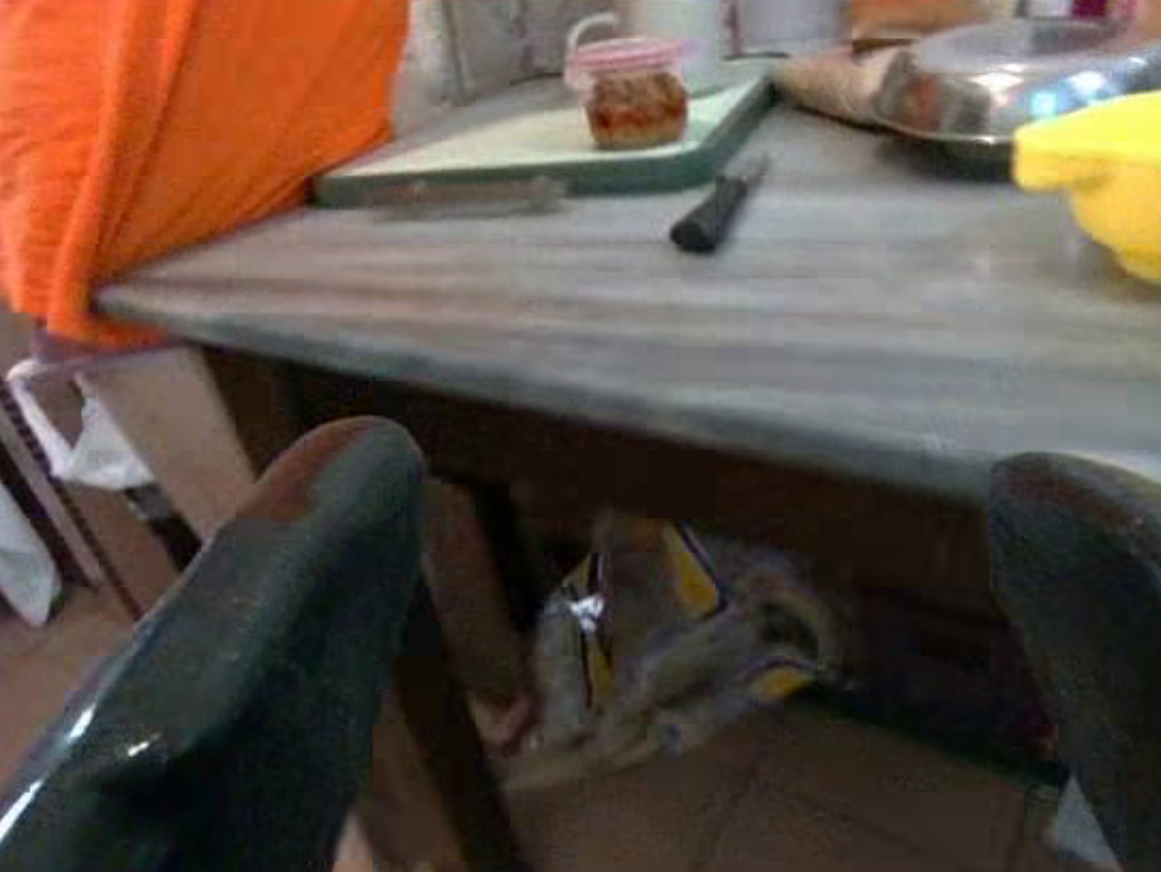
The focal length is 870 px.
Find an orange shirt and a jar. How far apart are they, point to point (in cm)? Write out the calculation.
Orange shirt: at (191, 56), depth ≈ 54.0 cm
Jar: at (626, 78), depth ≈ 51.7 cm
Gap across the image ≈ 27.4 cm
Depth gap = 54.0 - 51.7 = 2.3 cm
Distance = √(gap across the image² + depth gap²) = √(27.4² + 2.3²) = 27.5 cm
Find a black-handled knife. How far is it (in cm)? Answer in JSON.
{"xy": [701, 232], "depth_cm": 41.1}
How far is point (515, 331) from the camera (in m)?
0.369
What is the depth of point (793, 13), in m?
0.850
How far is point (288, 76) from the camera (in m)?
0.586
